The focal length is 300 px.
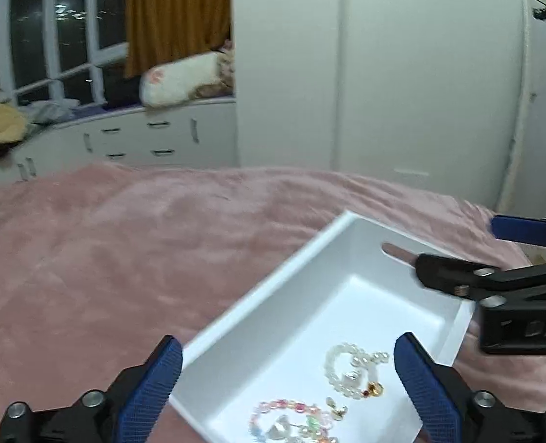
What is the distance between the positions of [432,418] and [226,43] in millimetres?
1790

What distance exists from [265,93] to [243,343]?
100.1cm

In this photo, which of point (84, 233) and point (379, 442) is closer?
point (379, 442)

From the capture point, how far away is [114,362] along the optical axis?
0.956ft

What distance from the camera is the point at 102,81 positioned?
2007mm

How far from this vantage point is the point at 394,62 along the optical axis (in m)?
0.97

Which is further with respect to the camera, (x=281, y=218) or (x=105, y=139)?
(x=105, y=139)

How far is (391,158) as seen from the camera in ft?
3.96

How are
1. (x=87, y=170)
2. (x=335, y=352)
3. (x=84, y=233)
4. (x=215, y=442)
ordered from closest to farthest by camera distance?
(x=215, y=442), (x=335, y=352), (x=84, y=233), (x=87, y=170)

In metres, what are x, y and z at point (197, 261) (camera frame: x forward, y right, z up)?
(0.442, -0.114, -0.059)

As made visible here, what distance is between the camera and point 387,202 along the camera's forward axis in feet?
1.78

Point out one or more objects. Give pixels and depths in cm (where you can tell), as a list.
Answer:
- white pearl bracelet [353, 371]
- pink blanket [88, 273]: 41.2 cm
- multicoloured bead bracelet [290, 432]
- white rectangular tray [278, 307]: 28.2 cm
- white wardrobe [380, 44]: 94.7 cm

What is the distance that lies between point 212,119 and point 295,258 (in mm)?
1346

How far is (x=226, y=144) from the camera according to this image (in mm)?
1537

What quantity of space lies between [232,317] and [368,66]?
43.30 inches

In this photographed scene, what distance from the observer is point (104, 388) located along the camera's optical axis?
10.29 inches

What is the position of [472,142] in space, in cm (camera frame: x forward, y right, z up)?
(107.3, 86.1, 37.7)

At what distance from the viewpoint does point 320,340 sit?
0.32 metres
